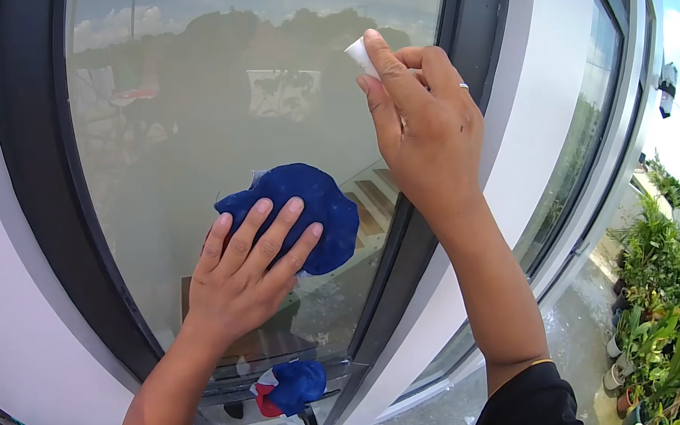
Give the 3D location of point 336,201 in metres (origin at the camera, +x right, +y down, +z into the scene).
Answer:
(-0.003, -0.011, 0.278)

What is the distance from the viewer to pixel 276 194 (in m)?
0.26

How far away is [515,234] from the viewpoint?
44.9cm

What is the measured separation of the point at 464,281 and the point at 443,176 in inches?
4.87

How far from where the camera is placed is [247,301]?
25.9 centimetres

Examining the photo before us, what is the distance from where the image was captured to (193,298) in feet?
0.83

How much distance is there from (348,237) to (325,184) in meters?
0.07

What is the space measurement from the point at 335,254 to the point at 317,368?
30.4cm

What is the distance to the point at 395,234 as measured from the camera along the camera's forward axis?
360mm

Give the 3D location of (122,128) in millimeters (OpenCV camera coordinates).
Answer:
(-2121, -838, 2105)

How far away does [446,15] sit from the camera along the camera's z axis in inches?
8.50

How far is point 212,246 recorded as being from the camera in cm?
24.2

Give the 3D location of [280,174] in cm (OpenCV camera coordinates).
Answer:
(-5.2, -3.4, 24.6)

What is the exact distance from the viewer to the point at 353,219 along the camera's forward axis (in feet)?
0.94

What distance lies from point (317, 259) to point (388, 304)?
0.20m

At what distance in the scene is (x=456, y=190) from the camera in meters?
0.20
